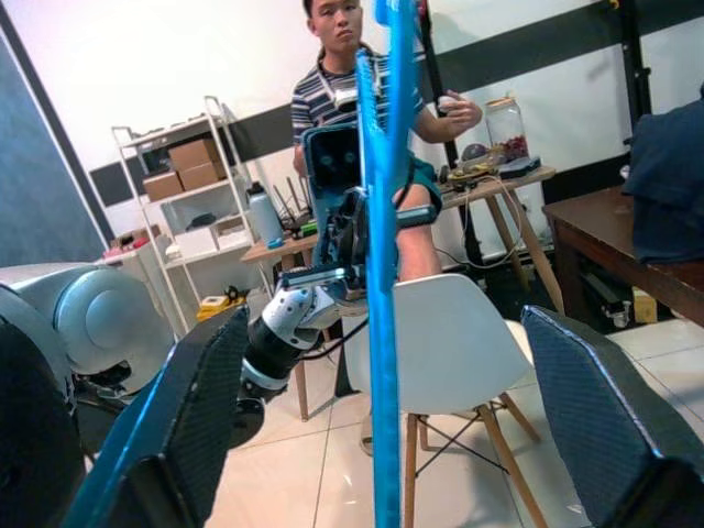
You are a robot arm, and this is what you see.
Prompt: Checking: how far is the spot at (x=326, y=174) from my camera right now? I need it in cm. No need to be exact.
Response: approximately 32 centimetres

Prompt: Depth to the spot at (x=3, y=310), please. I need it in cm. No need to be exact.
Response: approximately 24 centimetres

Prompt: Which would the camera see as farther away: the spot at (x=334, y=256) or the spot at (x=182, y=387)?
Response: the spot at (x=334, y=256)

